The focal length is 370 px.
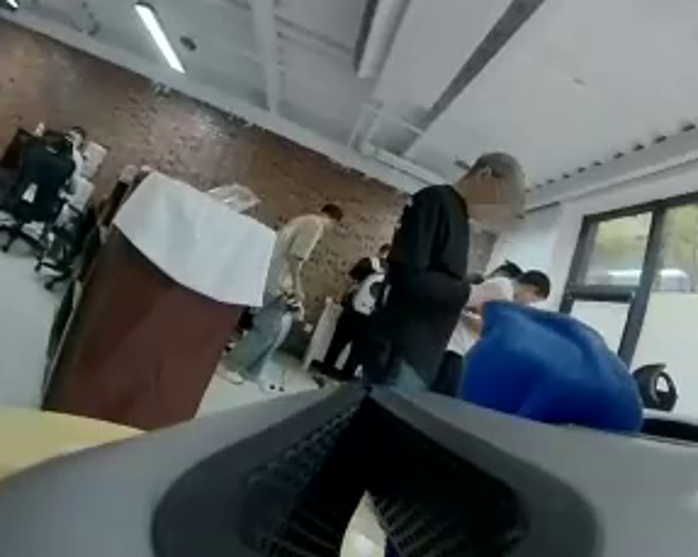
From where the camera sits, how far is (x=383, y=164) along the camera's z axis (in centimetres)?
459.4

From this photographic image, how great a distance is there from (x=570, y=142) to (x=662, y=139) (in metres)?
0.815

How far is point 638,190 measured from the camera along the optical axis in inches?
102.04

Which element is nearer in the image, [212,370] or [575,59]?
[212,370]

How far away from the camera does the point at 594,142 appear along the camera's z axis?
267.8 cm

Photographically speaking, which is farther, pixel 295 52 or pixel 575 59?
pixel 295 52

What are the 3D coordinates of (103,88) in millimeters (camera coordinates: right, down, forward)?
(-3380, -2444, 4021)

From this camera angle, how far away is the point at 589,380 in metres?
0.121

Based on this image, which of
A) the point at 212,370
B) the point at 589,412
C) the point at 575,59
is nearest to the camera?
the point at 589,412

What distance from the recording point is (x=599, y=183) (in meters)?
2.902

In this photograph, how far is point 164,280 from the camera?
92.1 centimetres

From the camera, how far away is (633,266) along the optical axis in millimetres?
2766

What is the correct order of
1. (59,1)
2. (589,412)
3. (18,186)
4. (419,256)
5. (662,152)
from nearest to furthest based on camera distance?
(589,412)
(419,256)
(662,152)
(18,186)
(59,1)

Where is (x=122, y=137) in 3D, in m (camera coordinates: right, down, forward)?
(-2.971, -1.738, 4.116)

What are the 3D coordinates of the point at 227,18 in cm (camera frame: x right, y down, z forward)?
(-124.7, -254.5, 298.8)

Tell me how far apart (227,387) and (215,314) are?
1.745 meters

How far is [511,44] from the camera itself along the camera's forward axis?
6.151 ft

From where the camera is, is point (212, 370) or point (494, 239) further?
point (494, 239)

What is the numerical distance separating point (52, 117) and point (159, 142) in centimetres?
169.3

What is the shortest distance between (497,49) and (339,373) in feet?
10.712

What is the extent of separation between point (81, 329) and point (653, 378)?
6.690 feet

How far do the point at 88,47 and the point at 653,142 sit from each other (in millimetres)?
6769

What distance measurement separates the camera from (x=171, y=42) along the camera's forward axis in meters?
3.269
